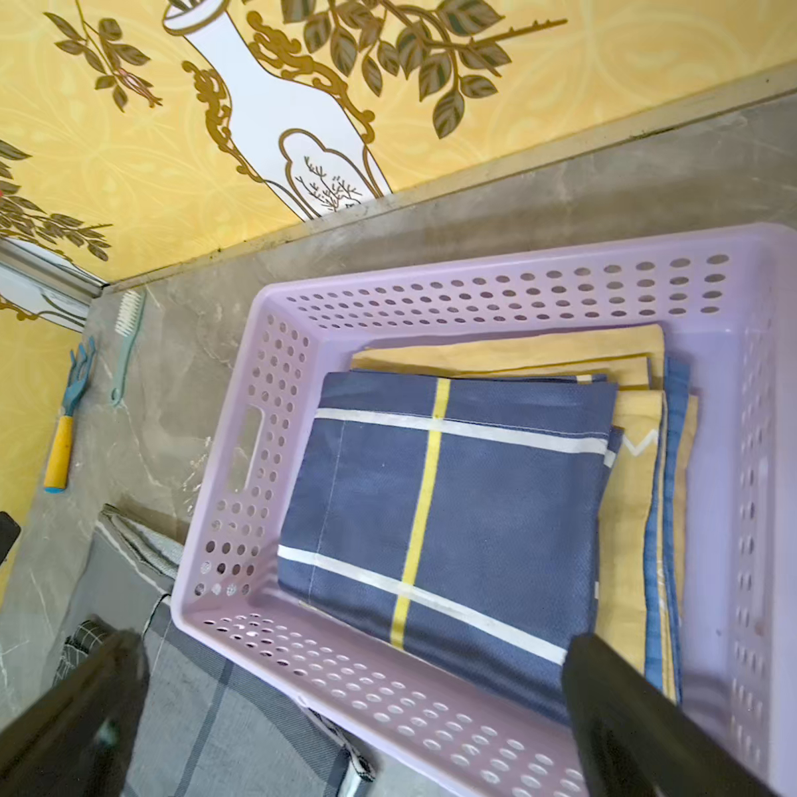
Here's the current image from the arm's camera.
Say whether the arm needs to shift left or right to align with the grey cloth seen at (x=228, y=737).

Left

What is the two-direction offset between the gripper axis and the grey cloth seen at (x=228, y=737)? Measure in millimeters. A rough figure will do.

Left by 92 millimetres, down by 289 millimetres

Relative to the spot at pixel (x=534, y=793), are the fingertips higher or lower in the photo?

Higher

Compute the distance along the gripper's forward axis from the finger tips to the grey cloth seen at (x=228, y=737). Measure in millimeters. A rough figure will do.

About 140 millimetres

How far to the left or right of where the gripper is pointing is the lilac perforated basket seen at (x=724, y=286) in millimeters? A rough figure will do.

Right by 196 millimetres

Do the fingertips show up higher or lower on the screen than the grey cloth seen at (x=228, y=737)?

Higher

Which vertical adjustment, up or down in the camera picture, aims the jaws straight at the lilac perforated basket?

Up

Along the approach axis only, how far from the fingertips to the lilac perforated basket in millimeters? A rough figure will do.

About 172 millimetres

